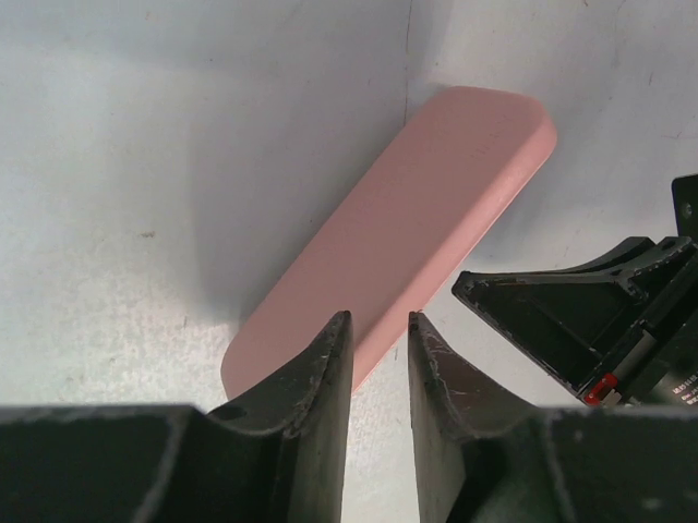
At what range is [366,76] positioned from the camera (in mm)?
203

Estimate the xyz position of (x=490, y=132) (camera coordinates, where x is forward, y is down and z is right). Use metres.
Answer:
(0.165, -0.046, 0.051)

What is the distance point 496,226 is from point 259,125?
0.568 feet

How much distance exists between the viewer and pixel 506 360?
0.390m

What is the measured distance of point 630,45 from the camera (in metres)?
0.284

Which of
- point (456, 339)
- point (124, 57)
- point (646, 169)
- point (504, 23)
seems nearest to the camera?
point (124, 57)

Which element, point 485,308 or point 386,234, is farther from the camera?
point 485,308

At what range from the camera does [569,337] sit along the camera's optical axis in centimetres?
23.2

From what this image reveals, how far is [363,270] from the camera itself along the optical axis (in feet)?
0.576

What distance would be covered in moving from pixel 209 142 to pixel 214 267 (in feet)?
0.180

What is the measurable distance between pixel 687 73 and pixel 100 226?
1.311ft

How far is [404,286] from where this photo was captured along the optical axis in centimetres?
15.7

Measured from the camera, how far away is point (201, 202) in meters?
0.192

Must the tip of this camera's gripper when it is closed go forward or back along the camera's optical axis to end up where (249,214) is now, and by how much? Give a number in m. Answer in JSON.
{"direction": "forward", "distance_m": 0.056}

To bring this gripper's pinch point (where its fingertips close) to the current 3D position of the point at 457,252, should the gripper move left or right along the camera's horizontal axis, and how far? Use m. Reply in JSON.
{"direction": "right", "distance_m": 0.027}

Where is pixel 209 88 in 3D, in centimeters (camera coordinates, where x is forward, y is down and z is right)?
(17.4, -6.3, -5.0)

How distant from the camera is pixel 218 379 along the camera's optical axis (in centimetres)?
23.8

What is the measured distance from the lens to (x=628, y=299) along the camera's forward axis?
22.8cm

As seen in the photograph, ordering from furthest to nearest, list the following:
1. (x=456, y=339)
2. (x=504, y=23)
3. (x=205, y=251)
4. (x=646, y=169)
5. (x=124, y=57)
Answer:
1. (x=646, y=169)
2. (x=456, y=339)
3. (x=504, y=23)
4. (x=205, y=251)
5. (x=124, y=57)

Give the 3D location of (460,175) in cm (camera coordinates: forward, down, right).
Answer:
(16.5, -3.1, 4.0)

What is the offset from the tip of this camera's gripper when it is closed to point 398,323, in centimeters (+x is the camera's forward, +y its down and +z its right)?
(1.0, 0.3, 0.7)

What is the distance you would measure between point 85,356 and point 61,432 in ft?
0.613

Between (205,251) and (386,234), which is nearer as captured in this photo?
(386,234)

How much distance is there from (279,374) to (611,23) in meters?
0.291

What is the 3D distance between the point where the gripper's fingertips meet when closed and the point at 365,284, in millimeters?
24

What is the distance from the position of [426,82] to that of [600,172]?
18.8cm

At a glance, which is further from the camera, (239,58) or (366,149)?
(366,149)
